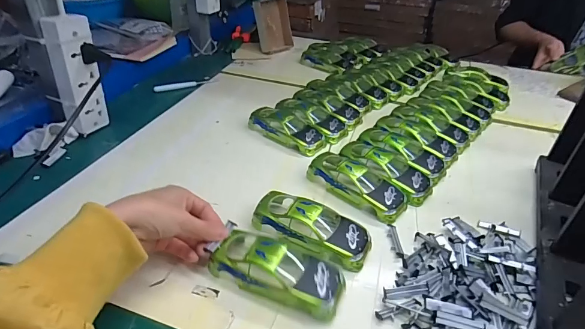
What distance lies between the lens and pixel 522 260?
0.37 meters

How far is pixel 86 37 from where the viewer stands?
0.49m

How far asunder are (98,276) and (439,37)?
2521 millimetres

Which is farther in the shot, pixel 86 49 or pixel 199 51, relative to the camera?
pixel 199 51

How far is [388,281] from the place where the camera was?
35.5cm

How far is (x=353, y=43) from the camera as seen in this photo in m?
0.89

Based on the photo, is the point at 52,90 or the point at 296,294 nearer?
the point at 296,294

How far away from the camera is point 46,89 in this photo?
500mm

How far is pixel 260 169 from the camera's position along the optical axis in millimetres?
503

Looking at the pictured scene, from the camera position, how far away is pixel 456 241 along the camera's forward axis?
1.268 feet

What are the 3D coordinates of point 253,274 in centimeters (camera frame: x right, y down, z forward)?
(-3.6, 10.0, 32.5)

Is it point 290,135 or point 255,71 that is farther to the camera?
point 255,71

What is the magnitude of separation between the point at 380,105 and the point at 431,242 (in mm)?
338

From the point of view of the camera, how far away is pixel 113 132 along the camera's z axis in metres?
0.58

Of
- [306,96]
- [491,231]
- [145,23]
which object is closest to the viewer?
[491,231]

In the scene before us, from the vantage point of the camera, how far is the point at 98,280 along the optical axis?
0.27m

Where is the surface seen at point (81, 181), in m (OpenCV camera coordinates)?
(-0.268, 0.021, 0.452)

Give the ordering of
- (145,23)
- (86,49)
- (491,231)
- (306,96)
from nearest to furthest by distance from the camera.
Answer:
(491,231)
(86,49)
(306,96)
(145,23)

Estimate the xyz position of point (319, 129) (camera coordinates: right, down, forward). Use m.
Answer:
(0.041, -0.053, 0.549)

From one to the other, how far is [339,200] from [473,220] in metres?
0.16

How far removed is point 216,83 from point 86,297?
0.52 meters

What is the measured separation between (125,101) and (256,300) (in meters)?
0.47

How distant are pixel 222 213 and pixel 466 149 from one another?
0.39m
